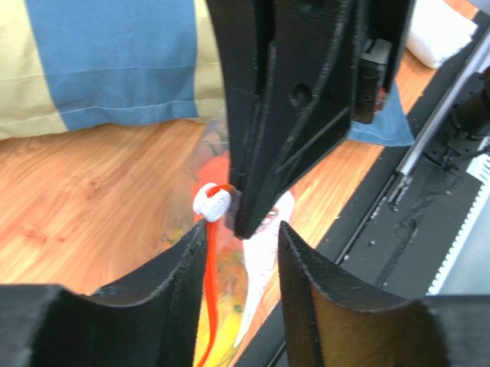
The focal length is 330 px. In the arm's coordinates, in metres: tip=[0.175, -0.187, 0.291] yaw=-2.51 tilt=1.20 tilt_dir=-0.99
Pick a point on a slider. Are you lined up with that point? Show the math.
Slider: at (212, 203)
Where the gripper would land if lowered vertically: (239, 233)
Offset right in the picture: about -0.014 m
Offset up in the picture: about 0.010 m
Picture right, in the arm's axes = (cos(yaw), sin(yaw)) = (cos(-2.51), sin(-2.51)) = (-0.807, -0.590)
Picture up, in the arm's axes = (-sin(yaw), cos(yaw)) = (0.590, -0.807)
Move = offset right * picture right + offset up * picture up = -0.014 * (-0.807, -0.590) + 0.010 * (0.590, -0.807) = (0.017, 0.000) m
New position = tip + move = (0.175, -0.187) + (0.017, 0.000) = (0.192, -0.187) m
Distance to move = sqrt(0.017^2 + 0.000^2) = 0.017 m
Lined up (within 0.02 m)? 0.017 < 0.02, so yes
